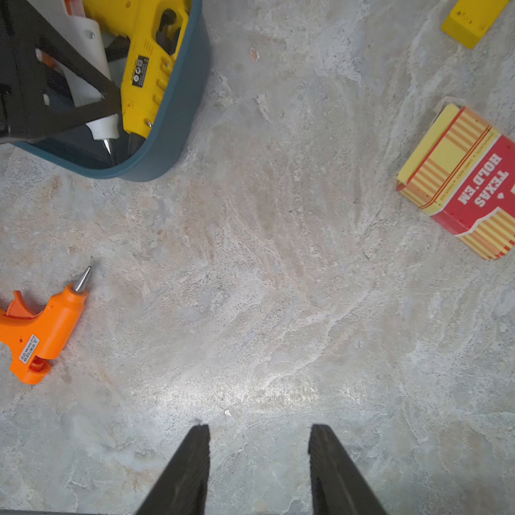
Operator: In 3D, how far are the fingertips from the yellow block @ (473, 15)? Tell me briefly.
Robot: 0.305 m in a straight line.
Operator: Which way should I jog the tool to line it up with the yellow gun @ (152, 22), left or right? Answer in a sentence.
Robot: I'd say left.
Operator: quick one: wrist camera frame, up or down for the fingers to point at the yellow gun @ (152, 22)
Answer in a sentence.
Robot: The answer is up.
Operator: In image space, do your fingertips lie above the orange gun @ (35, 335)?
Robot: No.
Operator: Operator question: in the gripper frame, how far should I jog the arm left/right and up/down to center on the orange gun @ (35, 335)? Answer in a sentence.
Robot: Shift 0.216 m to the left and 0.086 m down.
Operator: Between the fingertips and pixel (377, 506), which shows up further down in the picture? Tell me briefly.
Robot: Pixel (377, 506) is further down in the picture.
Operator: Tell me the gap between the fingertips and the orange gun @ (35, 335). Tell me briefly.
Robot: 0.282 m in a straight line.
